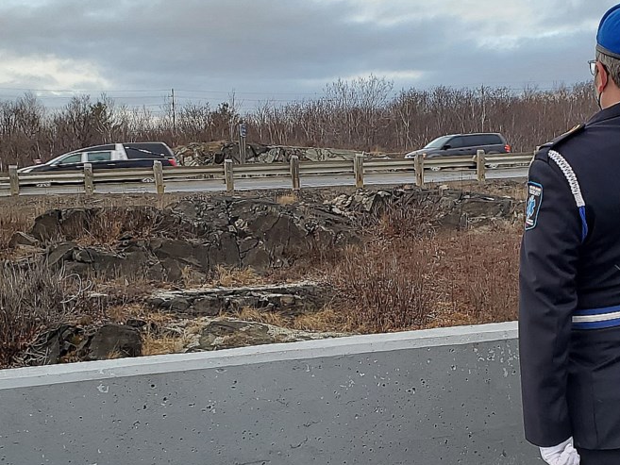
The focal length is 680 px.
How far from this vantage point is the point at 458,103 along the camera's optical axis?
45104 millimetres

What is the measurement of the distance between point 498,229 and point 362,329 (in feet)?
28.1

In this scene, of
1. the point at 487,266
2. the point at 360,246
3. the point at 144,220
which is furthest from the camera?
the point at 144,220

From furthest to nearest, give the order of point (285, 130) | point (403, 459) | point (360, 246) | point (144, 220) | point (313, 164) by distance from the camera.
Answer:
point (285, 130) > point (313, 164) > point (144, 220) > point (360, 246) > point (403, 459)

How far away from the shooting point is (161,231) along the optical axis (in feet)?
49.7

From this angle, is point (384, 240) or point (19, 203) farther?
point (19, 203)

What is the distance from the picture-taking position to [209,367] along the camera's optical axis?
2.54 metres

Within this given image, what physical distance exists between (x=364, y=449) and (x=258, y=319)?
7144 millimetres

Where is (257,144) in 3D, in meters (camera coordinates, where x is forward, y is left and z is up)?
(32.98, 2.53, 4.22)

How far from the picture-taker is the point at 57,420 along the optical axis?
97.1 inches

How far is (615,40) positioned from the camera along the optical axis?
168 centimetres

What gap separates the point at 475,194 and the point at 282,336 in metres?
10.7

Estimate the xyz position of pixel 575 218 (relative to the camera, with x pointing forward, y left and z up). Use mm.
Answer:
(1643, -652, 35)

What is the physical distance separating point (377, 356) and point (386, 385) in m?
0.13

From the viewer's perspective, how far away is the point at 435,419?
8.93ft

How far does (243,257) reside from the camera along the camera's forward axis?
14614 mm

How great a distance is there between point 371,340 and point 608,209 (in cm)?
123

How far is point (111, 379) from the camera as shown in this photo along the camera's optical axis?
8.15 ft

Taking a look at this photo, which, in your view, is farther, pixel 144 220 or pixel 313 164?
pixel 313 164

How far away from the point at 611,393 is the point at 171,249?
42.1 feet

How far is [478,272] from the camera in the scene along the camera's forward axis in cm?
819

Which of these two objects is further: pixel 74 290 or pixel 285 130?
pixel 285 130

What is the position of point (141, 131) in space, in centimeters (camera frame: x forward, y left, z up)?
(3976, 969, 580)
